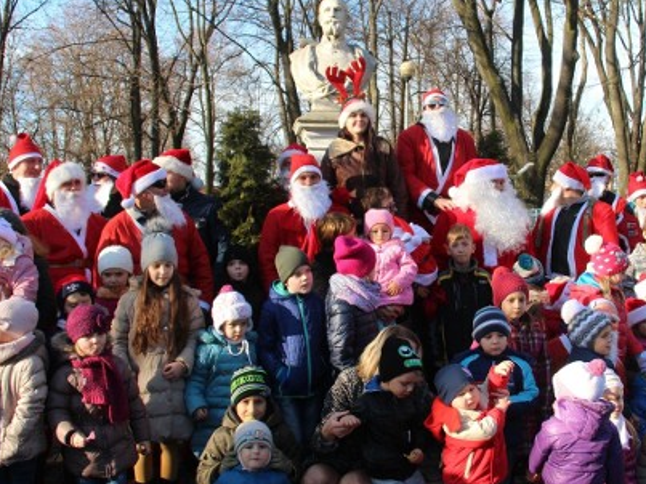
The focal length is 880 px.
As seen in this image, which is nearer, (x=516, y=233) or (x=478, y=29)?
(x=516, y=233)

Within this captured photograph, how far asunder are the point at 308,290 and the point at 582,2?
15285mm

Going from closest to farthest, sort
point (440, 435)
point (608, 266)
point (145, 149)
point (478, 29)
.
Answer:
point (440, 435) < point (608, 266) < point (478, 29) < point (145, 149)

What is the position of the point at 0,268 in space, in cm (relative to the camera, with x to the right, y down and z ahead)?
(-186, 15, 528)

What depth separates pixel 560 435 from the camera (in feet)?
14.2

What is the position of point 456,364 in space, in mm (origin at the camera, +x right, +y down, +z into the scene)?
(718, 663, 4705)

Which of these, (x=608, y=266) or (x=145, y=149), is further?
(x=145, y=149)

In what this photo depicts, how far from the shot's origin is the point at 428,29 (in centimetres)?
2986

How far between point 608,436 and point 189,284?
10.0 ft

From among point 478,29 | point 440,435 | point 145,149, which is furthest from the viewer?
point 145,149

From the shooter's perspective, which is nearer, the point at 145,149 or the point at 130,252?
the point at 130,252

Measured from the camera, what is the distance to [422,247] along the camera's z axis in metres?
6.09

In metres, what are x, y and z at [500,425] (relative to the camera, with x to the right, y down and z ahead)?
(0.92, 0.95, 4.49)

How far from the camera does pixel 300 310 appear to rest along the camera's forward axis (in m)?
5.32

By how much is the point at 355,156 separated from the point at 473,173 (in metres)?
0.94

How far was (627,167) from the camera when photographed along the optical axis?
658 inches

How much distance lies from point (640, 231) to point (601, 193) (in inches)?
20.3

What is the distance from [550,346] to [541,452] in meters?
1.26

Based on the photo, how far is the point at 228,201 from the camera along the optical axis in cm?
1258

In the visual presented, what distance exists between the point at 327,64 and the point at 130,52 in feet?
42.6

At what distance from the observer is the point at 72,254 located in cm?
623

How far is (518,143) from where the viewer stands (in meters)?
10.1

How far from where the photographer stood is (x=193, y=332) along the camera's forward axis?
17.2 feet
